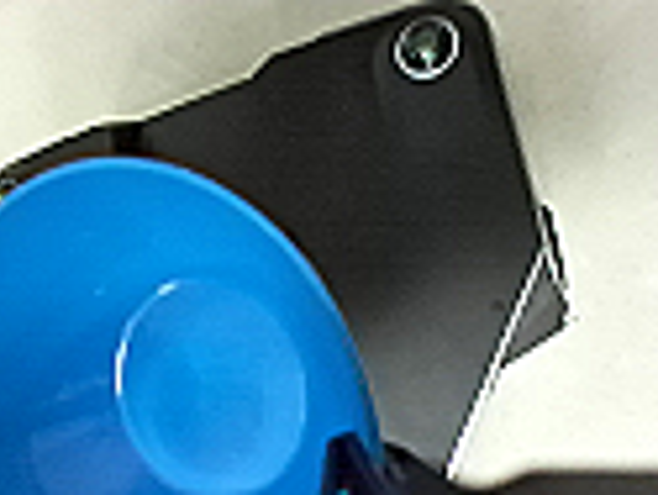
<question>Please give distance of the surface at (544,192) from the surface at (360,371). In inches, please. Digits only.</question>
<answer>23.4</answer>
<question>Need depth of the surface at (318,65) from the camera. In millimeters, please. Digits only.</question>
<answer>468</answer>
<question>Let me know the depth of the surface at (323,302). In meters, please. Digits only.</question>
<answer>0.146</answer>
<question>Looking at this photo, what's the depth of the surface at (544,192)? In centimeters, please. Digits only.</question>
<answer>66.2</answer>
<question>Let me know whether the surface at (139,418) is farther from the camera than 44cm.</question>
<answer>No.</answer>
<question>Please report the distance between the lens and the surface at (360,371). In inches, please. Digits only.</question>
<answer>5.8</answer>
